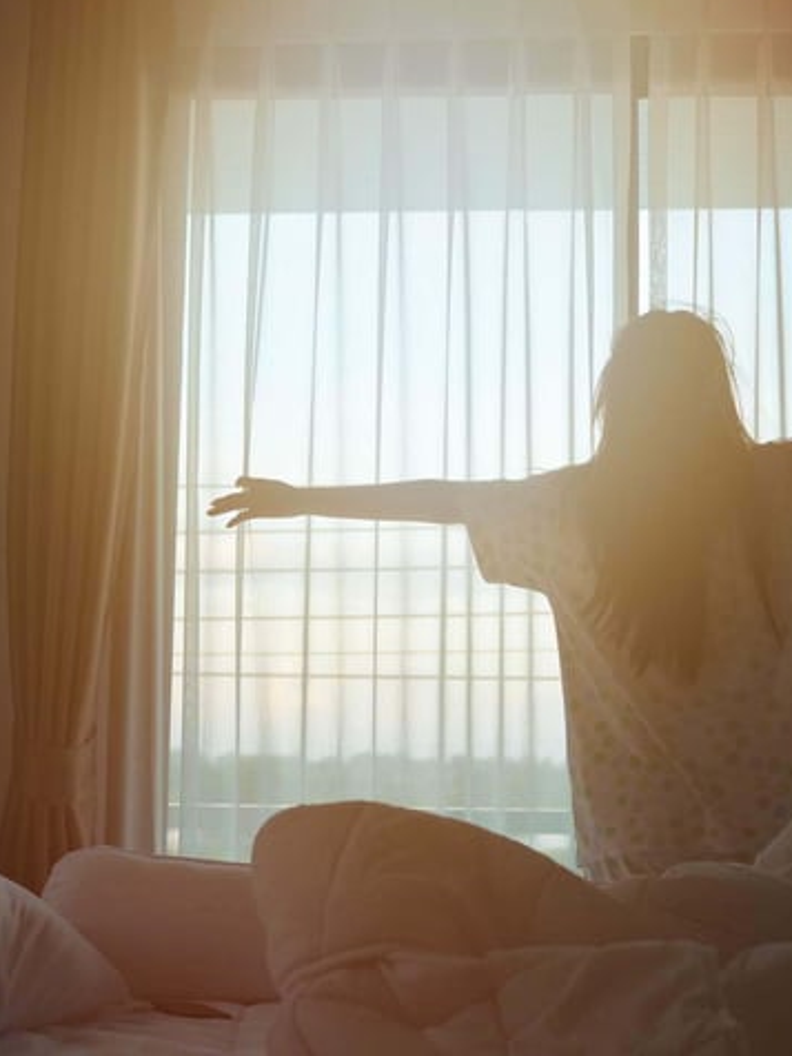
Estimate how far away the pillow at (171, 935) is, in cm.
190.0
